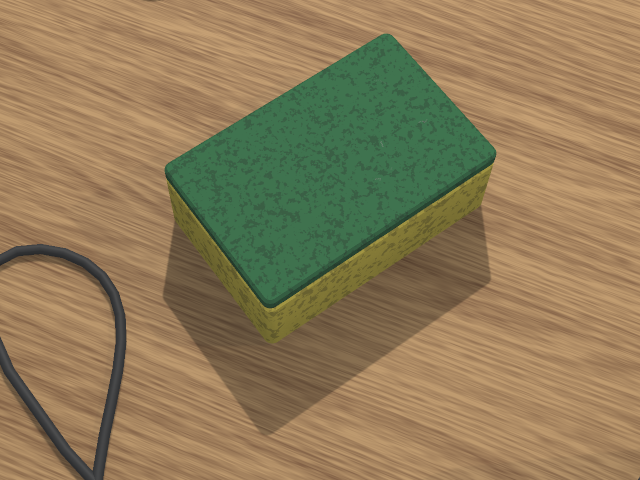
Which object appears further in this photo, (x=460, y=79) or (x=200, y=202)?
(x=460, y=79)

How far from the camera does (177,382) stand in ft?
1.399

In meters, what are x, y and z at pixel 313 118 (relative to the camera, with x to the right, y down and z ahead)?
(-0.002, -0.044, 0.428)

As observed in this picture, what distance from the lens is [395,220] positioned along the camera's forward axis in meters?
0.411

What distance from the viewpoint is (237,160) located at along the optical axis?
420 millimetres

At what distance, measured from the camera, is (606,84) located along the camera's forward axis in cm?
48.5

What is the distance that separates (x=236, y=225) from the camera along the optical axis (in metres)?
0.409

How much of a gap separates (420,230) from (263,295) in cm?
7.1

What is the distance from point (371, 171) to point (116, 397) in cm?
12.1

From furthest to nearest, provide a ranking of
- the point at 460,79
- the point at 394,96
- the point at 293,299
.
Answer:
the point at 460,79, the point at 394,96, the point at 293,299

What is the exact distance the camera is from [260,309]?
1.342 feet

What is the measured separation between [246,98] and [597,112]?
142 mm

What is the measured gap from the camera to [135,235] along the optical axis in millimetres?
452

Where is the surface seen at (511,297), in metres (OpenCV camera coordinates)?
(0.072, 0.022, 0.443)

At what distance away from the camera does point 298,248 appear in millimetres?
406

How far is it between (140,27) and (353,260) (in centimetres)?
15.2

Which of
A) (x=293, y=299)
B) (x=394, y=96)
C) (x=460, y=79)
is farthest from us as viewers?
(x=460, y=79)

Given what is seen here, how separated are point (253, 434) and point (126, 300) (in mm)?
70

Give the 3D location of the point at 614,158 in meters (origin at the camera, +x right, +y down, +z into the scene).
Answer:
(0.117, -0.032, 0.470)

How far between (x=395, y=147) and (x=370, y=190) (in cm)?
2.0

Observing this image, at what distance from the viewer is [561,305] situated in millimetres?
442
